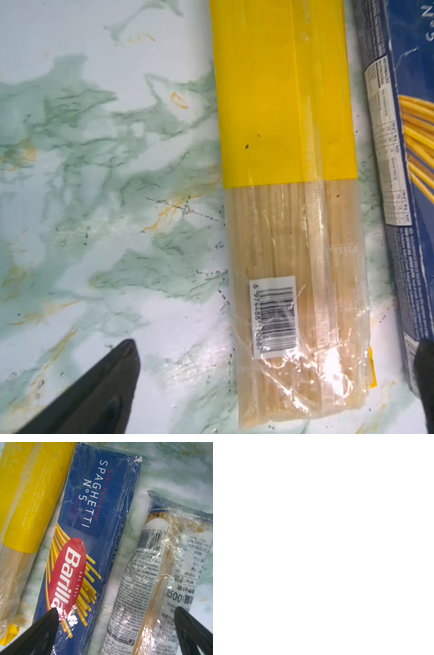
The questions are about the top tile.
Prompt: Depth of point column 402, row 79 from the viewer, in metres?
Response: Depth: 0.148 metres.

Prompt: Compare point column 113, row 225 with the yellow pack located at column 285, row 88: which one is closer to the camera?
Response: Pretty sure it's the yellow pack located at column 285, row 88.

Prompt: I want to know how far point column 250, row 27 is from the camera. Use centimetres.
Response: It's 15.1 centimetres away.

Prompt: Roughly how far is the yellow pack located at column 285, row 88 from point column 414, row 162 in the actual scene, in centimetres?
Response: roughly 8.9 centimetres

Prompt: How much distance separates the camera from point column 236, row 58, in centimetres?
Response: That's 15.3 centimetres.

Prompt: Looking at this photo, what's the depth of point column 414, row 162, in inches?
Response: Looks like 5.9 inches.

